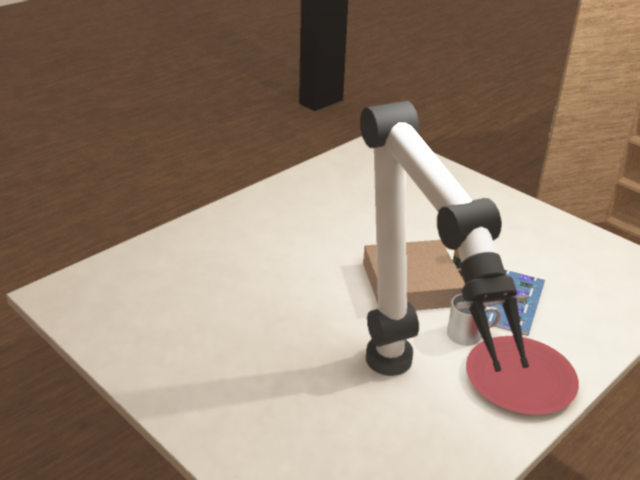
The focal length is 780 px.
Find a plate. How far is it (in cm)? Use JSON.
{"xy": [523, 385], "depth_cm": 158.4}
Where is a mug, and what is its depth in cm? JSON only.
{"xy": [465, 325], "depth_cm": 165.3}
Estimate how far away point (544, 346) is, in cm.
166.7
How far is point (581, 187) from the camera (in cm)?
309.7
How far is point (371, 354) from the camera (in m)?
1.601
